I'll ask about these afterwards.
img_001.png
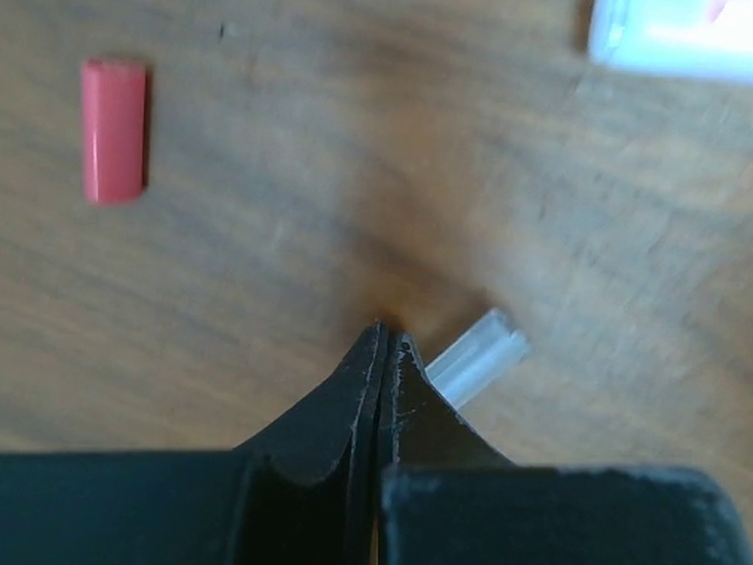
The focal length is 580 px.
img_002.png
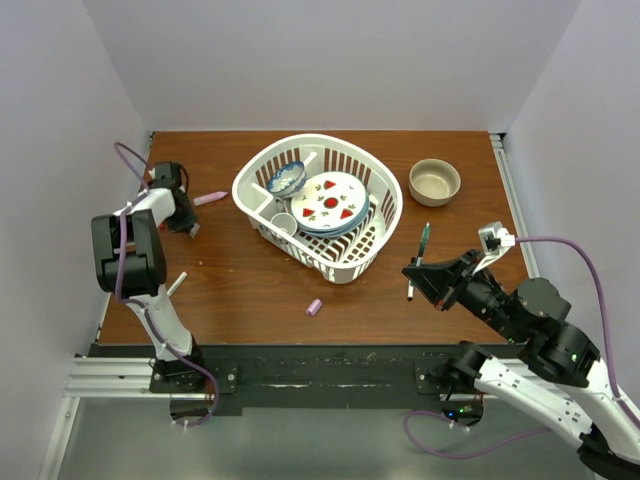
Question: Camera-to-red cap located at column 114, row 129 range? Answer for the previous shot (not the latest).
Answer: Around 12.5 cm.

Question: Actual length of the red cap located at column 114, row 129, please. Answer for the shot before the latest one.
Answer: Around 3.1 cm.

